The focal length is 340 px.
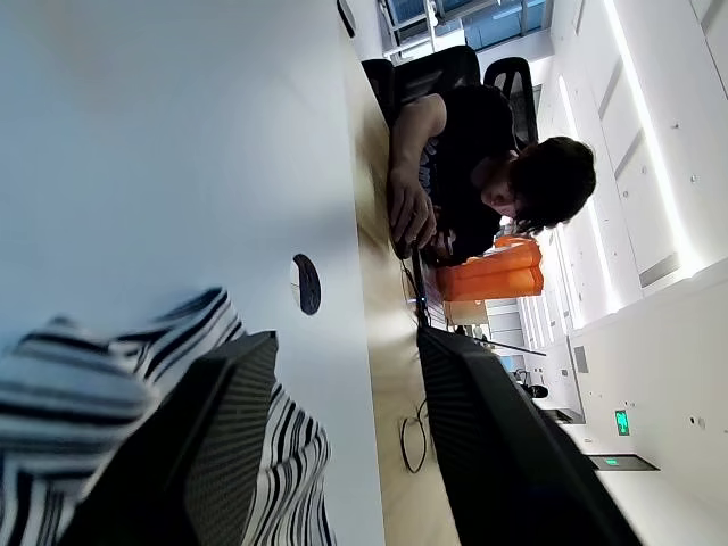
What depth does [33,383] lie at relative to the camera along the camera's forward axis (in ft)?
0.346

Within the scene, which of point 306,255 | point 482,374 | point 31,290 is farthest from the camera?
point 306,255

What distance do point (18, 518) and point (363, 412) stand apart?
0.263 metres

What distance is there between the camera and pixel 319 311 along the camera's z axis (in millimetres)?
289

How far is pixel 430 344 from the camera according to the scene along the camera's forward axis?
8.9 centimetres

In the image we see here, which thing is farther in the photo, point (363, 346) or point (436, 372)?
point (363, 346)

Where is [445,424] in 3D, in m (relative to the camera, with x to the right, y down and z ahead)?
(0.019, 0.029, 0.078)

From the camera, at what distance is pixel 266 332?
0.095 meters

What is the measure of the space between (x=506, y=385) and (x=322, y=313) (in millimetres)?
237

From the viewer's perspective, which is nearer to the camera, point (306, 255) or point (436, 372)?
point (436, 372)

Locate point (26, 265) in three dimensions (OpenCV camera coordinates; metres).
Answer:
(-0.104, -0.010, 0.106)

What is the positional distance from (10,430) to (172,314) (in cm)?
6.4

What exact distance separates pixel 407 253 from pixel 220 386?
55.3 centimetres

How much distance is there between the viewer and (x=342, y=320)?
33.1 cm

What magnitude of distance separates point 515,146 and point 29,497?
1.039 meters

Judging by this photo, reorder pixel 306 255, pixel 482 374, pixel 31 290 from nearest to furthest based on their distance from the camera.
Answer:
pixel 482 374 → pixel 31 290 → pixel 306 255

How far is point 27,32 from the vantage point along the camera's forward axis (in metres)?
0.115

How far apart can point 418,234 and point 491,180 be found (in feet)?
1.342

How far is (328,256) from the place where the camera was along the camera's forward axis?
12.71 inches

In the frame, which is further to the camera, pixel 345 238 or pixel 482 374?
pixel 345 238

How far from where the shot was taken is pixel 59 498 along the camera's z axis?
106 mm

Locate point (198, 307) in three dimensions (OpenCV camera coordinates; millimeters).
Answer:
(-77, 5, 163)

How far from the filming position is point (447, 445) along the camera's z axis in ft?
0.251
